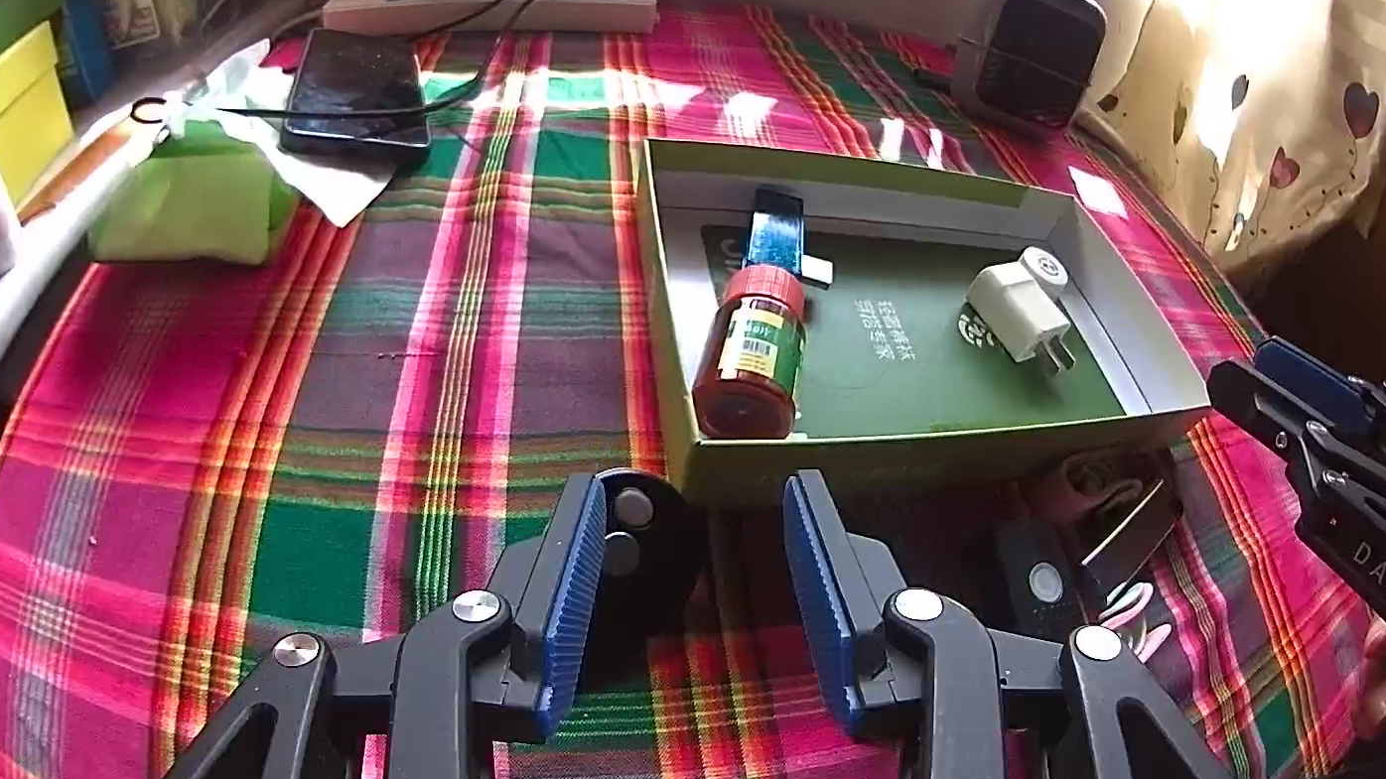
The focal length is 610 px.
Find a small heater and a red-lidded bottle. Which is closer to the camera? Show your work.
Small heater: pixel (1030, 44), depth: about 37.7 cm
Red-lidded bottle: pixel (743, 393), depth: about 16.8 cm
Comparison: 16.8 < 37.7
Answer: red-lidded bottle
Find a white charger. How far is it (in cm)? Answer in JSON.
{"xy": [1014, 295], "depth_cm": 23.7}
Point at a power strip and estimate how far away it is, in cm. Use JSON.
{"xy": [401, 8], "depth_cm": 36.2}
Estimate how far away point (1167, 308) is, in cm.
30.6
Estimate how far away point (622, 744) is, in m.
0.125
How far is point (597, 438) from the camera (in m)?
0.184
